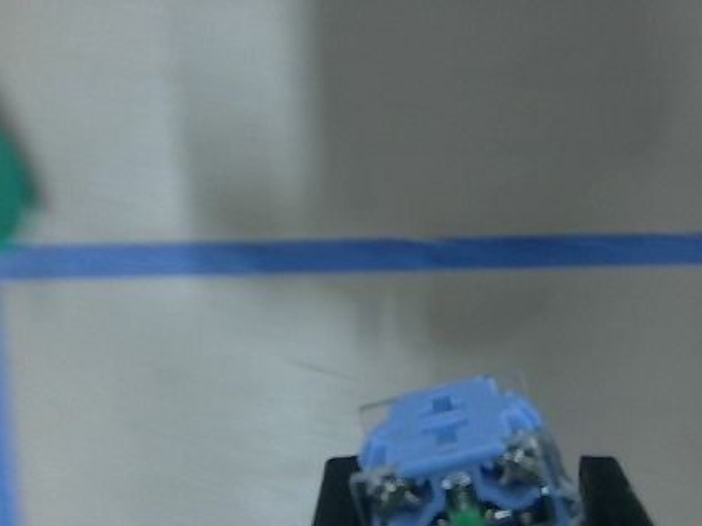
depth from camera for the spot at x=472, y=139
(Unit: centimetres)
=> approximately 20 cm
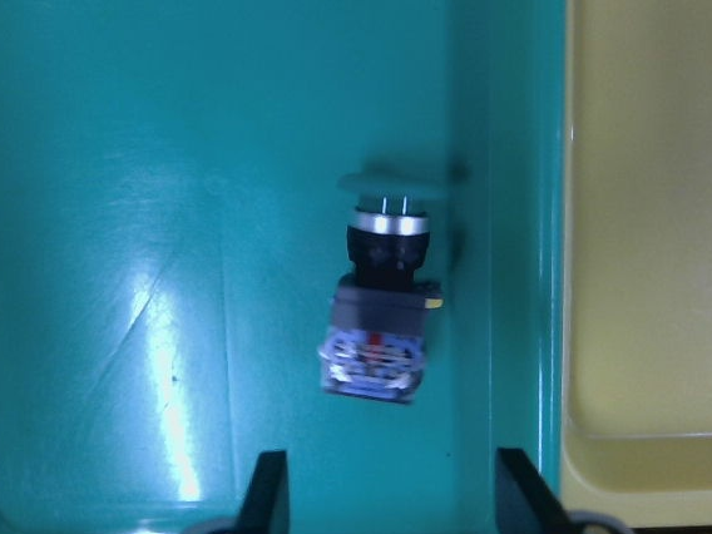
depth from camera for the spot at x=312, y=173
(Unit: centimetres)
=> approximately 23 cm
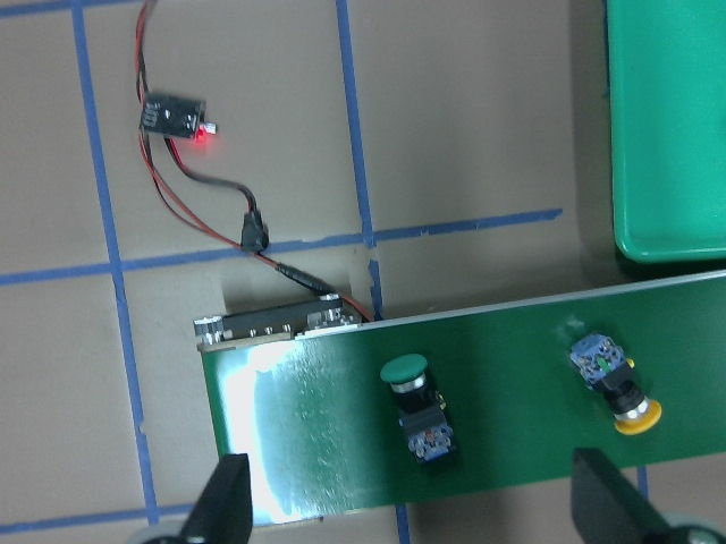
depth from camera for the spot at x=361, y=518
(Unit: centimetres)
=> approximately 51 cm
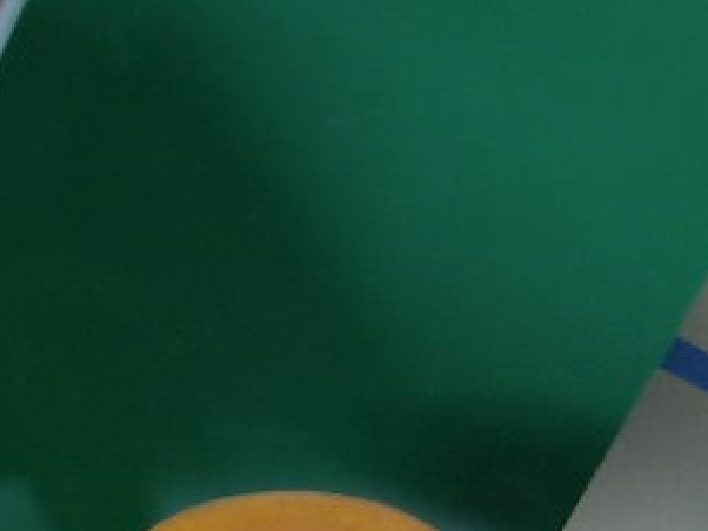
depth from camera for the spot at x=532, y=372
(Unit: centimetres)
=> approximately 23 cm
